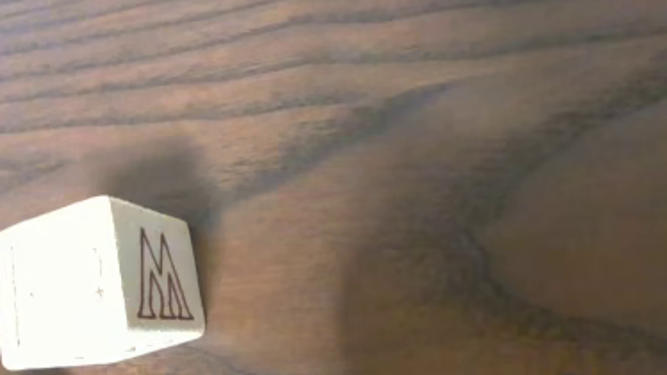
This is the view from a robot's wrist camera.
Operator: Give me the depth of the point at (500, 354). Measure in centimeters.
Robot: 11.9
Operator: Checking: how far is the point at (568, 327) from my camera right now (centimeters)?
Robot: 11.6
Operator: Is distance camera to the point at (123, 168) smaller than 30cm?
Robot: Yes
Operator: the depth at the point at (0, 166) (centimeters)?
Robot: 17.6
Operator: Work out which of the point at (348, 304) and the point at (214, 31) is closer to the camera.
Robot: point at (348, 304)
Operator: Give the depth of the point at (425, 277) relative to the camera. Measure in centimeters.
Robot: 12.8
Operator: how far is it the point at (214, 31) to the point at (568, 327)
Measure in centimeters.
Robot: 11.8
Operator: Please estimate how far the point at (500, 354) lies from the point at (0, 166). Measure in centimeters.
Robot: 14.8
